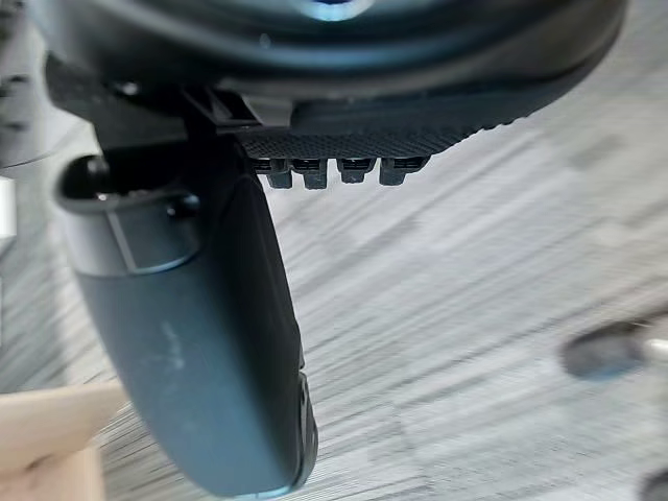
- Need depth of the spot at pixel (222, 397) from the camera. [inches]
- Approximately 2.2 in.
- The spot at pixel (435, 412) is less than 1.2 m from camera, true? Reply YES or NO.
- YES
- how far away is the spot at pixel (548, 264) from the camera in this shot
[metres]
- It's roughly 0.537 m from the lens.
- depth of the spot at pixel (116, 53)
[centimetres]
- The spot at pixel (116, 53) sits about 4.5 cm away.
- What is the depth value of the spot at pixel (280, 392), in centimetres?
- The spot at pixel (280, 392) sits about 6.3 cm away.
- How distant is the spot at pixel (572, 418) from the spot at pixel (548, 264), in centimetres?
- Looks like 24.5 cm.
